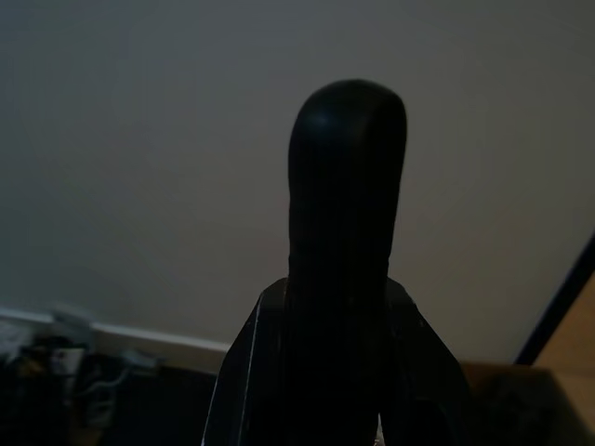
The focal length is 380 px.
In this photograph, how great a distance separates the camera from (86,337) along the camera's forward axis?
2.596ft

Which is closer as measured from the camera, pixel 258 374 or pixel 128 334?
pixel 258 374

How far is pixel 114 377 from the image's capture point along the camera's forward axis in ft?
2.521

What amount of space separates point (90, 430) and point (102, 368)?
11.6 centimetres

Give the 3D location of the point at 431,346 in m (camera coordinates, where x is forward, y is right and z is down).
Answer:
(0.068, 0.024, 0.024)

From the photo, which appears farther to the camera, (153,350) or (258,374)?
(153,350)

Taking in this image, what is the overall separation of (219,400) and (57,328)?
35.77 inches

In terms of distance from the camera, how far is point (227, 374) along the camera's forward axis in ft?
0.209

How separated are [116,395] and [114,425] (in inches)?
2.07

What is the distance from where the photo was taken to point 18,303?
0.793 m

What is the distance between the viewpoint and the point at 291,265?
0.229 feet

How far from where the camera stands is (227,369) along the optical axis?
2.54 inches

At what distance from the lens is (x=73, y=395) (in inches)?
28.96

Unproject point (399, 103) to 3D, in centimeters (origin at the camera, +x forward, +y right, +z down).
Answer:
(6.9, 1.9, -2.0)

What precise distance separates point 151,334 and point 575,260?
751mm

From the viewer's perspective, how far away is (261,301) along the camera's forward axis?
7.9 cm

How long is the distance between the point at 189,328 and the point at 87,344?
0.799 ft

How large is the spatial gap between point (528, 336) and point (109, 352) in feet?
2.670

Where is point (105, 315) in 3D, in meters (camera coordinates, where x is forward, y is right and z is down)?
(0.768, -0.392, 0.206)

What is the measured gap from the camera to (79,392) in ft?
2.452

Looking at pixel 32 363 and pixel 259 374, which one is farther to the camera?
pixel 32 363
